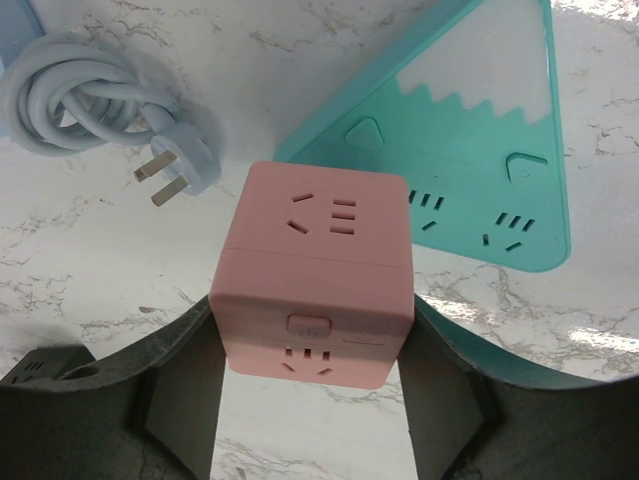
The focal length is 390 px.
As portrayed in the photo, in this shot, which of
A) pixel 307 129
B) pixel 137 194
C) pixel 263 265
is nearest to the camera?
pixel 263 265

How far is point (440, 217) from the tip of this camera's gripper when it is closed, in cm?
7.5

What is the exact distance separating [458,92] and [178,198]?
0.560ft

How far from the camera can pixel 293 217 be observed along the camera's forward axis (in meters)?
0.123

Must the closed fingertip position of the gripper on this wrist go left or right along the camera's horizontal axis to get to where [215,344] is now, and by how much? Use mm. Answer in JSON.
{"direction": "left", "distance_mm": 29}

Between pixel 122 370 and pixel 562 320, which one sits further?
pixel 562 320

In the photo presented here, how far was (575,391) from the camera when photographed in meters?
0.043

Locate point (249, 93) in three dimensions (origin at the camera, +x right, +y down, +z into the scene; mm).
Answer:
(-35, -75, 198)

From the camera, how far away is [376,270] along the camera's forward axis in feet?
0.367

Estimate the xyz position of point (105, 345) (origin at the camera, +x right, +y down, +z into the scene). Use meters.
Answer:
(-0.183, 0.090, 0.334)

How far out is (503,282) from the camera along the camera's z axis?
0.235m

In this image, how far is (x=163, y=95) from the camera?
0.190 meters

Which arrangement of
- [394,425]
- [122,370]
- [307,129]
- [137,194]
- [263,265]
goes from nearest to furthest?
[122,370] < [263,265] < [307,129] < [137,194] < [394,425]

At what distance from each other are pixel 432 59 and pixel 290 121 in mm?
85

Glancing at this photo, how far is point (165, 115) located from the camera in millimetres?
195

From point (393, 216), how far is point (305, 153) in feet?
0.196

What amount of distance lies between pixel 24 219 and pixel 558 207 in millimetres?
325

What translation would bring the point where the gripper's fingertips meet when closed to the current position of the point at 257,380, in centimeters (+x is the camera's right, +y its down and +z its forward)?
(-4.9, 9.6, 17.7)

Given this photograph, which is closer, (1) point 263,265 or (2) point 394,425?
(1) point 263,265

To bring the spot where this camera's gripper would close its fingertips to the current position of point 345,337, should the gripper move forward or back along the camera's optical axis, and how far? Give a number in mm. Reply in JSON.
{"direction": "back", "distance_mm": 33}

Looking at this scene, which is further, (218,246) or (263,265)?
(218,246)

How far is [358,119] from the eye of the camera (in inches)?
6.07

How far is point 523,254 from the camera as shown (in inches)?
7.39

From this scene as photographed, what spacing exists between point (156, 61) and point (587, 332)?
298 mm

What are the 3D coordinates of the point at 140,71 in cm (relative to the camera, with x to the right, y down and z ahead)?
(-9.2, -8.7, 20.0)

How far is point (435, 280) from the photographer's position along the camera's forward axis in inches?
9.54

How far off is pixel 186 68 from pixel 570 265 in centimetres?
23.6
